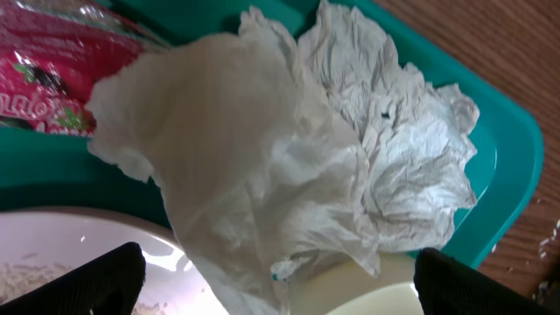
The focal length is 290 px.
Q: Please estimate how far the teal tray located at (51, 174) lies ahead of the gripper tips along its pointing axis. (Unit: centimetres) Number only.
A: 3.8
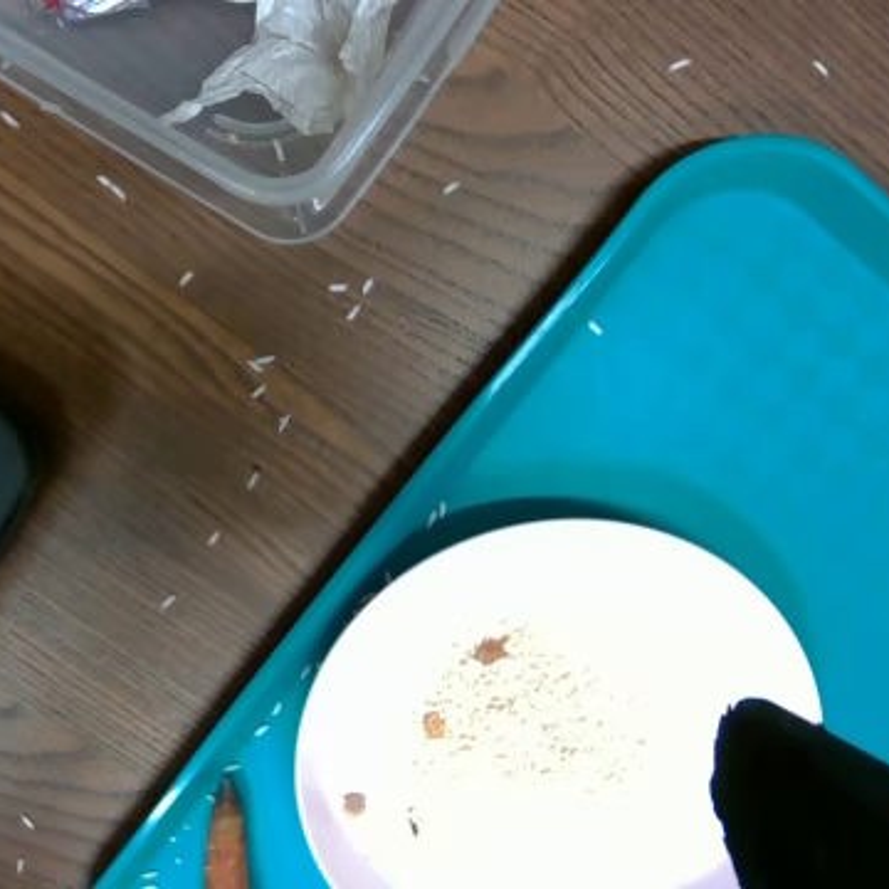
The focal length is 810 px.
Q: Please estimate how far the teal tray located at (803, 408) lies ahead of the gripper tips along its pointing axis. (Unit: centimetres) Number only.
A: 18.5
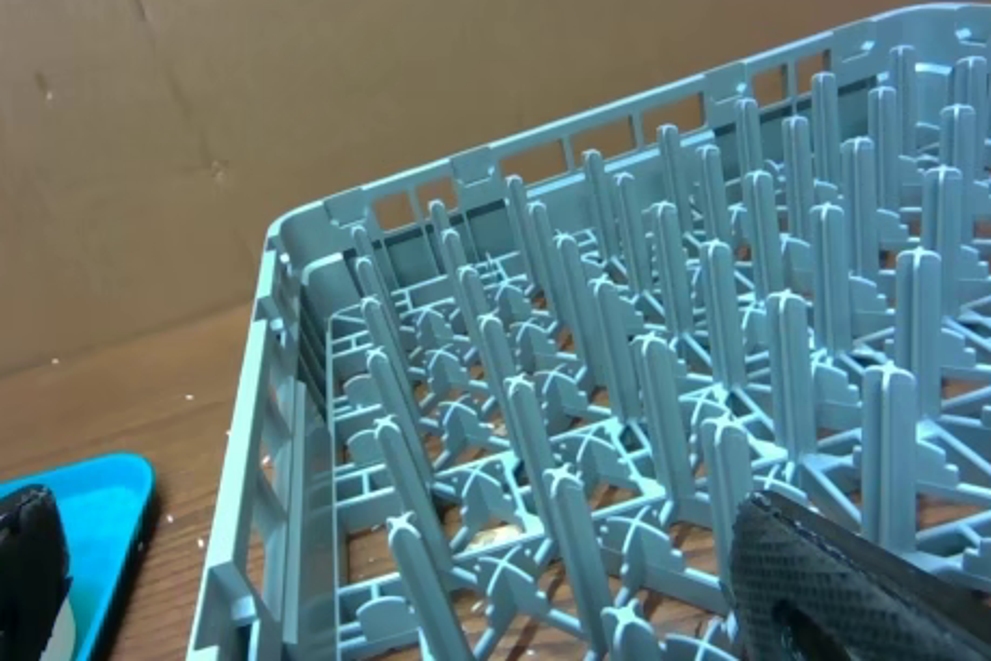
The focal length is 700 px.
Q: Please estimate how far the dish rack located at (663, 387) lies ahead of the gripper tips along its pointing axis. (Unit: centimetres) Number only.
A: 15.6
